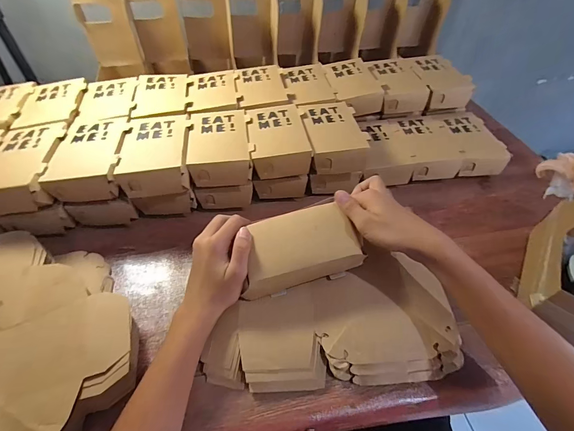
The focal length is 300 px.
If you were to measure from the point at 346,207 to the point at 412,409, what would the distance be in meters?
0.237

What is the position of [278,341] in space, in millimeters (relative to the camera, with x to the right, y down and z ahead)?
(-10, 147, 351)

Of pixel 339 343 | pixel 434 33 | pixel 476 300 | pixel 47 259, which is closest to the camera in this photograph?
pixel 476 300

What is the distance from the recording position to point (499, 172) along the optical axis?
0.556 m

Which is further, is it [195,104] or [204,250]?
[195,104]

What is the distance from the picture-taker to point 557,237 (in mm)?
376

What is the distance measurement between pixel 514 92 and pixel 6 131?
4.896 feet

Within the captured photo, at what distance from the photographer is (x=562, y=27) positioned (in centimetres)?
100.5

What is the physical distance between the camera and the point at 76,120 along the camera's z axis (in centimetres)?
49.2

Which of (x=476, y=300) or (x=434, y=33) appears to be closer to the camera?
(x=476, y=300)

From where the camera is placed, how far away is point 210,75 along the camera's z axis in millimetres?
609

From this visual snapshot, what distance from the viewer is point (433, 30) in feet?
2.361

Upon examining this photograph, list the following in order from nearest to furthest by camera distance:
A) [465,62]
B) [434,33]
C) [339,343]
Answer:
[339,343] → [434,33] → [465,62]

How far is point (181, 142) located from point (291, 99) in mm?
228

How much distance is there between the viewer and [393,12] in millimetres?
701

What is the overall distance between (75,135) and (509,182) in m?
0.742

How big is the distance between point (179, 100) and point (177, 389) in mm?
454

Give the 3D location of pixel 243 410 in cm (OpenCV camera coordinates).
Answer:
(-4.6, 21.0, 32.5)

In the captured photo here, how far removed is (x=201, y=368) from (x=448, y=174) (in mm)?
504

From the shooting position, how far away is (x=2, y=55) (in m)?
0.584

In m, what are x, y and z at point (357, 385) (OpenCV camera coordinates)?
(0.080, 0.193, 0.342)

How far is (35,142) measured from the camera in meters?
0.442

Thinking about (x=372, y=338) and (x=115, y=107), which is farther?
(x=115, y=107)
